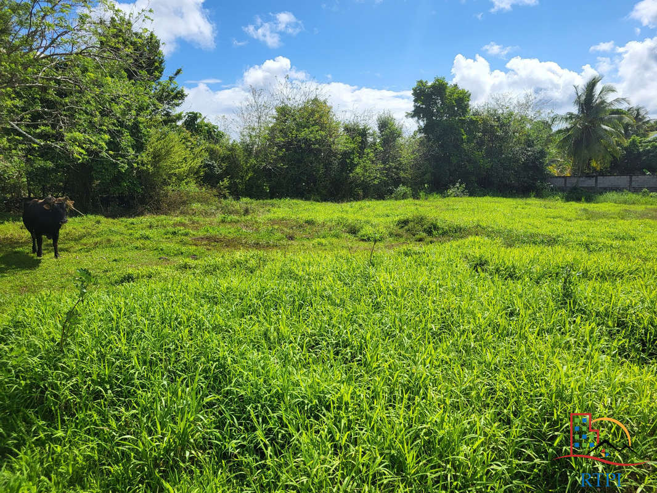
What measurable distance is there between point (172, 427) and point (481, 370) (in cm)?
231

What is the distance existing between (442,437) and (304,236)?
7.71 meters

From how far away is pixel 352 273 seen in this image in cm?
508

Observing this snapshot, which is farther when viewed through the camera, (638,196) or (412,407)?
(638,196)

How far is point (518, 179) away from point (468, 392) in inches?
982

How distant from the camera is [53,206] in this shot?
6664 mm

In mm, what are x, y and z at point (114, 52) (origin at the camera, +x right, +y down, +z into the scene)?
(-5042, -4577, 7711)

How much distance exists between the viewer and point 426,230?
381 inches

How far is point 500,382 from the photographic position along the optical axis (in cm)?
252

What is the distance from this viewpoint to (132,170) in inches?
505

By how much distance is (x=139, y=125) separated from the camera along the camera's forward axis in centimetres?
1242

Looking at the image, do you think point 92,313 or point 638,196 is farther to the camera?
point 638,196

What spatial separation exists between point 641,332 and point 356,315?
292 cm

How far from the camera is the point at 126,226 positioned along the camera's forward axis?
33.3 feet

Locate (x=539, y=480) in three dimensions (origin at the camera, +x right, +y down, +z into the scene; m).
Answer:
(1.22, 1.35, 1.88)

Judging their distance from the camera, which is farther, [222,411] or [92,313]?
[92,313]

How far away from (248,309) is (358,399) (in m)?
1.93

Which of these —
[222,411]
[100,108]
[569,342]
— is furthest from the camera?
[100,108]

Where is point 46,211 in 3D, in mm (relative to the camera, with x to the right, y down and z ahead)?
(-5700, -704, 6602)

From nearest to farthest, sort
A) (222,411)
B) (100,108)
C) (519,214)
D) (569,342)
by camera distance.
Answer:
(222,411) < (569,342) < (100,108) < (519,214)

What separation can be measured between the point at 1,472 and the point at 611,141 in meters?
28.7

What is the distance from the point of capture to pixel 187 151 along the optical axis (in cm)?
1510

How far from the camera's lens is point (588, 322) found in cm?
346
